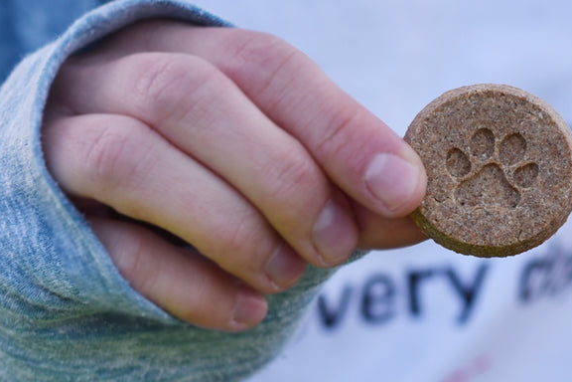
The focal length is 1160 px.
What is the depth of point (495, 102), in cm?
23.4
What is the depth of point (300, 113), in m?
0.21
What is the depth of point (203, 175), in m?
0.20
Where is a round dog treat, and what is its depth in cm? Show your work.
Pixel: (494, 170)
Edges: (466, 87), (520, 252)
Apparent size = √((520 - 466)² + (252 - 87)²) = 174 px
Physical size ≈ 3.5 cm
Distance from the camera = focal length · physical size / apparent size = 1160 · 3.5 / 174 = 23.3 cm
